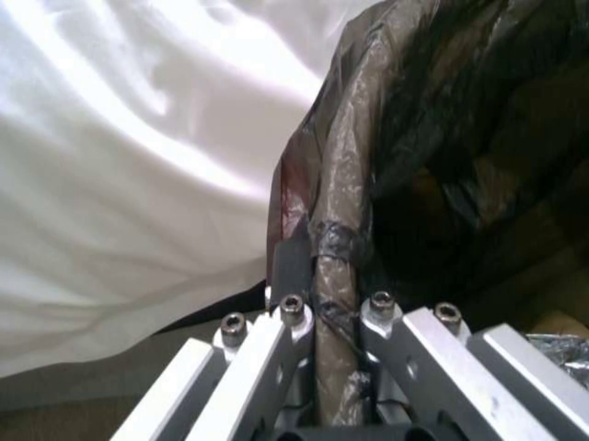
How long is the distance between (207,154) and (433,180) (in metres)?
0.171

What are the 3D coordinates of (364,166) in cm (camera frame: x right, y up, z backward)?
(2.7, 1.6, -11.6)

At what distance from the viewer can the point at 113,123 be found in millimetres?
226

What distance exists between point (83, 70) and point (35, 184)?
0.081 metres

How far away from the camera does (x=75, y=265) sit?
277 millimetres

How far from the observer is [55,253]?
0.266m

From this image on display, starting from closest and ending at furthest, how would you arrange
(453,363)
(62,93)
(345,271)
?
(453,363) < (345,271) < (62,93)

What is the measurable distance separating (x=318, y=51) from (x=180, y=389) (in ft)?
0.718

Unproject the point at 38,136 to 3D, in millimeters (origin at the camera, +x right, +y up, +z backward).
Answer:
(-188, 48, -219)

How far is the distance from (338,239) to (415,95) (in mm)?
79

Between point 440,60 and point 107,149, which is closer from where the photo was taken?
point 440,60

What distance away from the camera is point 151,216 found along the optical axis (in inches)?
10.28

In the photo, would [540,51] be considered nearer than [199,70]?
Yes

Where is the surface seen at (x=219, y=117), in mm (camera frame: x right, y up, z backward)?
(-59, 63, -238)

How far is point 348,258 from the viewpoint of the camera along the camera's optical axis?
0.108 meters

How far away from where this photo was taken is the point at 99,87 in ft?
0.718

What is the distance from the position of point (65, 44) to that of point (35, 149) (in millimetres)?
64

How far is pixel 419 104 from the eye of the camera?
0.154m

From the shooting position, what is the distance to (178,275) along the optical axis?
0.991 feet

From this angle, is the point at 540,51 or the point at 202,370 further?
the point at 540,51

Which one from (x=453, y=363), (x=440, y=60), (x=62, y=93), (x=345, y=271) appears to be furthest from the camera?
(x=62, y=93)

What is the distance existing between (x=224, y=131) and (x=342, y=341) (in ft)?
0.595

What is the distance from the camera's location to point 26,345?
1.073 feet
